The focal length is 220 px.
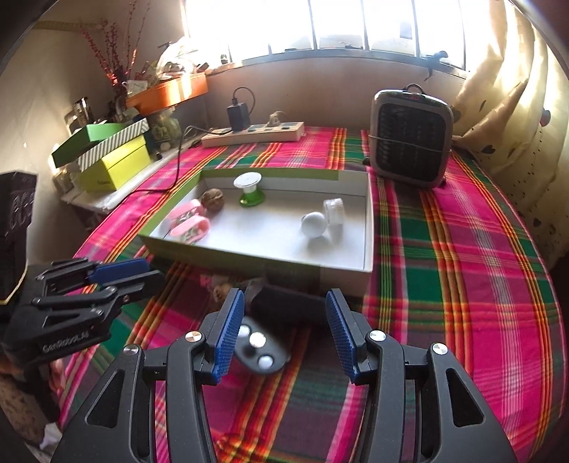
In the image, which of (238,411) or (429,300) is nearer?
(238,411)

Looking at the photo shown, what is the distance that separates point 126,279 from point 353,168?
1.063 feet

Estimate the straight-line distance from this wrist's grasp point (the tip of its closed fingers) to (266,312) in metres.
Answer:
0.026

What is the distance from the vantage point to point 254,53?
1.579ft

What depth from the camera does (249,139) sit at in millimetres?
464

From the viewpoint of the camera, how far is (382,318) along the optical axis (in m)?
0.150

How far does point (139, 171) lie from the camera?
1.592 feet

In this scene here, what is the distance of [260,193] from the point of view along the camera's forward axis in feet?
0.917

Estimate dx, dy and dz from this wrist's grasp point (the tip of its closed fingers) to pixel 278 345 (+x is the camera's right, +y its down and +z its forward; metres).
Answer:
(-0.004, 0.036, 0.008)

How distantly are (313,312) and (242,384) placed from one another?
0.073 m

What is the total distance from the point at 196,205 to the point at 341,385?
0.245m

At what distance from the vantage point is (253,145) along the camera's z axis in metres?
0.453

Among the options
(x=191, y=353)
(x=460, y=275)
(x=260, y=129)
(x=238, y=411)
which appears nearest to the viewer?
(x=191, y=353)

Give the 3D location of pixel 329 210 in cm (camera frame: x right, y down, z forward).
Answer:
(4.7, -2.8, 21.3)

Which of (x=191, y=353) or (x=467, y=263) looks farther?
(x=467, y=263)

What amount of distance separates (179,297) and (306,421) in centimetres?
15.4

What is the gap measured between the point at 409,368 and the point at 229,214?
247 millimetres

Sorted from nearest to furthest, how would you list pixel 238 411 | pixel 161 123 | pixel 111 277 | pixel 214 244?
pixel 238 411 → pixel 111 277 → pixel 214 244 → pixel 161 123

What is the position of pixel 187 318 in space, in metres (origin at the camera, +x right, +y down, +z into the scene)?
(-0.083, 0.070, 0.170)

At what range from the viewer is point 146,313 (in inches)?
6.94

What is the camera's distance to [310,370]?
131 mm

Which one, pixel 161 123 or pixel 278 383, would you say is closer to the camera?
pixel 278 383

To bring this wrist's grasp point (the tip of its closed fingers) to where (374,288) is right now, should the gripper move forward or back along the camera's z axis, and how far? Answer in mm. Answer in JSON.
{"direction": "forward", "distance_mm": 42}

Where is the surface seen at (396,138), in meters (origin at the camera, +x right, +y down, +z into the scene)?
(0.149, -0.132, 0.238)

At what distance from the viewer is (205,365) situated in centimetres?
6.6

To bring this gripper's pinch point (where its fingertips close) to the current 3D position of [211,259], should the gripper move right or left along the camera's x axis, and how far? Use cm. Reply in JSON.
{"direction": "left", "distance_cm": 6.5}

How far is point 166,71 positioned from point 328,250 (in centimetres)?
63.6
